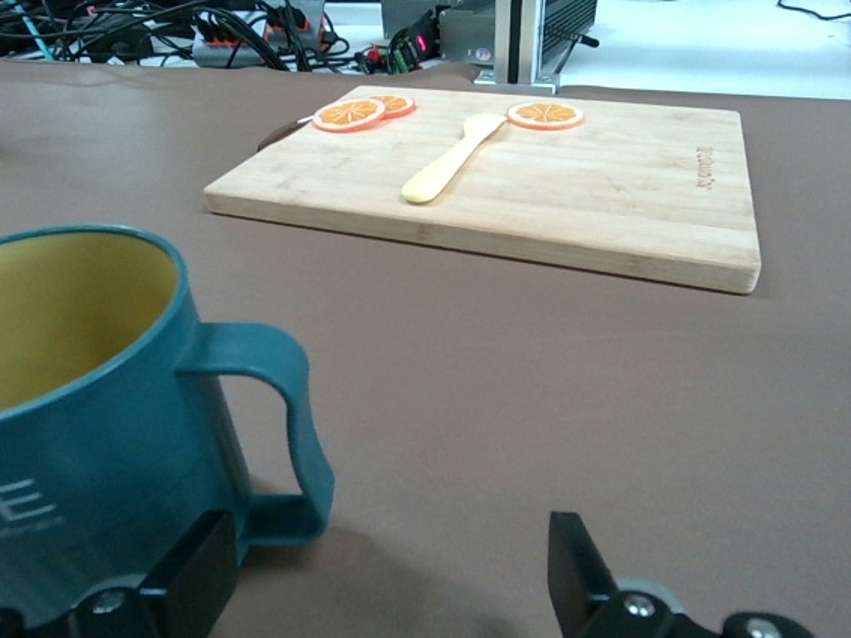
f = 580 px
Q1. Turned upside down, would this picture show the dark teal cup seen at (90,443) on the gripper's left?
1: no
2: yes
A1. 1

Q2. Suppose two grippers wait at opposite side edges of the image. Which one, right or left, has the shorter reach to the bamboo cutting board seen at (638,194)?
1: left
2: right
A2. 2

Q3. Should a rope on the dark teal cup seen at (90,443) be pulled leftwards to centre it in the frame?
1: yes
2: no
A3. 2

